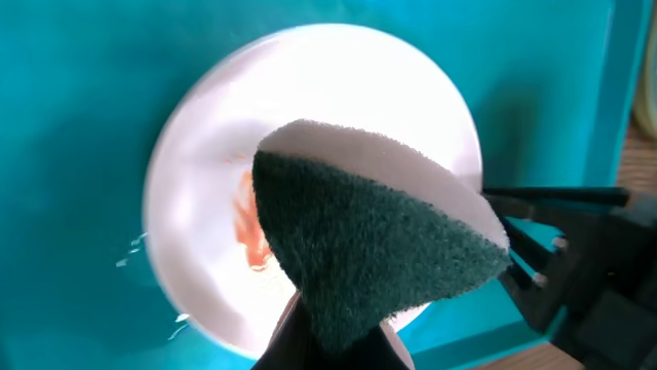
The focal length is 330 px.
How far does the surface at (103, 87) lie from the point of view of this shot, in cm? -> 15.1
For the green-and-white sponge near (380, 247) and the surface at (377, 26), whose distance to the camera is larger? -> surface at (377, 26)
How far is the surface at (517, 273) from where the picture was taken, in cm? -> 17.5
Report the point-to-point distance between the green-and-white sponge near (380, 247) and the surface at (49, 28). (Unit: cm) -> 17.0
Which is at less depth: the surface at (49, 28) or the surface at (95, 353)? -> surface at (49, 28)
